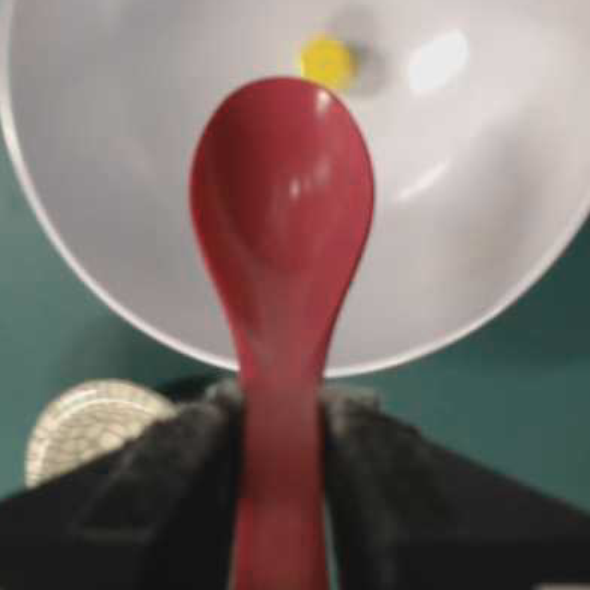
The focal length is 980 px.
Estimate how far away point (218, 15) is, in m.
0.28
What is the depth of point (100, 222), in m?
0.25
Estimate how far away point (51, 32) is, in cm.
25.0
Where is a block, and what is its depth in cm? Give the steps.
Pixel: (325, 60)
Opposite edges: (302, 49), (355, 73)
Span in the image = √((355 − 302)² + (73 − 49)²) = 58 px
True span ≈ 1.7 cm
Distance from the camera = focal length × true span / span in the image = 980 × 1.7 / 58 = 28.7 cm
